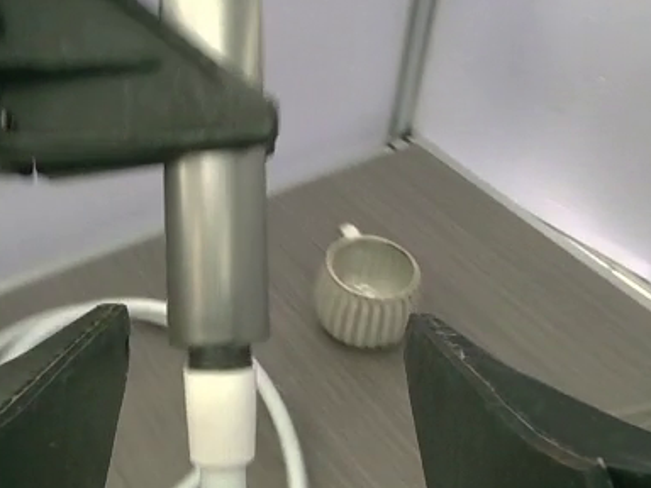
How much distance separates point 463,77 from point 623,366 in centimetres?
41.4

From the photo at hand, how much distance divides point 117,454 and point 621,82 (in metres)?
0.612

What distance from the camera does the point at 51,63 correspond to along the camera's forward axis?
171mm

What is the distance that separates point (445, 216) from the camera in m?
0.804

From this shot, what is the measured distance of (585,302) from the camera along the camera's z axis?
71.2 centimetres

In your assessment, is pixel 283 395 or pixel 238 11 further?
pixel 283 395

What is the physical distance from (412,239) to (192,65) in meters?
0.601

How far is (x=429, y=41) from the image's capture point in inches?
35.25

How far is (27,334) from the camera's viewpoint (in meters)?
0.597

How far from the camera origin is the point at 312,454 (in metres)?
0.545

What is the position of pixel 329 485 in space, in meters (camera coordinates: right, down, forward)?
(0.003, 0.191, 0.525)

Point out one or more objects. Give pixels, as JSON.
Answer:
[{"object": "small ribbed cup", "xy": [368, 292]}]

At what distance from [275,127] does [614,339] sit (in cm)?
58.6

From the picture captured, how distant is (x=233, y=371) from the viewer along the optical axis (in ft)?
0.637

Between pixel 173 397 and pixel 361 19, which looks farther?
pixel 361 19

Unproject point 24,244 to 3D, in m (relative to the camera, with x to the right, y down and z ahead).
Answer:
(-0.337, 0.001, 0.719)

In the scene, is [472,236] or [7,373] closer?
[7,373]

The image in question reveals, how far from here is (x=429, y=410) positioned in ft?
0.420
